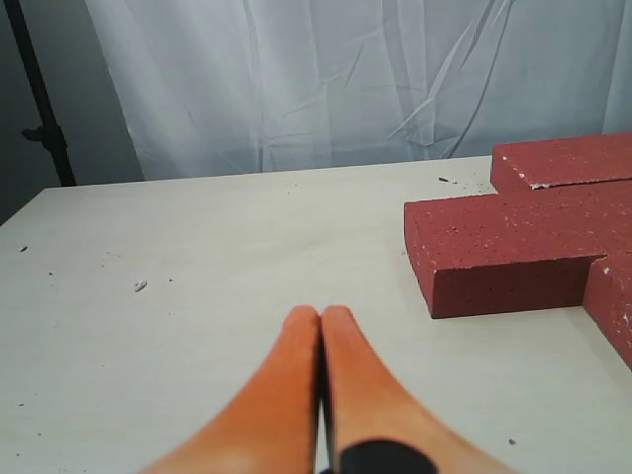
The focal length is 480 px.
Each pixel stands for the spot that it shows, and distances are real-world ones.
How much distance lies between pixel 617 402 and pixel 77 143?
0.737 metres

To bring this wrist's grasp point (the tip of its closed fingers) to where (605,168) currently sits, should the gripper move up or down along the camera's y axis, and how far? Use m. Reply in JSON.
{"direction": "up", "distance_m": 0.080}

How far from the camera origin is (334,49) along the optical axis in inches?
25.66

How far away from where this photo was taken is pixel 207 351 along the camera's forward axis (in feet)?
1.268

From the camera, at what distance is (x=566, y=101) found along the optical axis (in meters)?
0.686

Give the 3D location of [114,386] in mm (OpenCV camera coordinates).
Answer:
(-148, 127, 362)

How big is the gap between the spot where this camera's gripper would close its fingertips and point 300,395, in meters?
0.042

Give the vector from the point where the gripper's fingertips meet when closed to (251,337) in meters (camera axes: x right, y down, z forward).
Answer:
(-0.053, 0.068, 0.276)

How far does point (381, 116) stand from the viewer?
69.6 cm

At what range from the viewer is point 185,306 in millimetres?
438

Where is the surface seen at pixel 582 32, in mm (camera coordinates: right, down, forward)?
(349, -239, 641)

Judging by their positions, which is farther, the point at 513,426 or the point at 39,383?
the point at 39,383

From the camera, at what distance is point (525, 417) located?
0.310m

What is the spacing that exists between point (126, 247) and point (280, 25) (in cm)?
34.0

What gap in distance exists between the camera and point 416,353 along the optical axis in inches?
14.37

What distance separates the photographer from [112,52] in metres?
0.664

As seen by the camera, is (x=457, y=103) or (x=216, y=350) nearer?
(x=216, y=350)

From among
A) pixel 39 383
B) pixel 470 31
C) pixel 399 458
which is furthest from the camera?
pixel 470 31

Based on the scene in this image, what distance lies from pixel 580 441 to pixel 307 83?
1.720ft

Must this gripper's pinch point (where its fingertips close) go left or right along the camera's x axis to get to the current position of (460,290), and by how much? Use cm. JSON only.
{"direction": "right", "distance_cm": 11.3}

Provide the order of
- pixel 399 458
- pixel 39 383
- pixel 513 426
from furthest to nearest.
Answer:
pixel 39 383 > pixel 513 426 > pixel 399 458

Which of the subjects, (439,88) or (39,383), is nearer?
(39,383)

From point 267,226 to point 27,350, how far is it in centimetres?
25.5

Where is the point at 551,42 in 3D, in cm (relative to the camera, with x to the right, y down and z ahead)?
(31.3, -22.7, 64.8)

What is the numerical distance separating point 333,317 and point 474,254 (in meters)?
0.306

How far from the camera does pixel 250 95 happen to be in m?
0.684

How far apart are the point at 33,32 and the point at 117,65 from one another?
0.119 meters
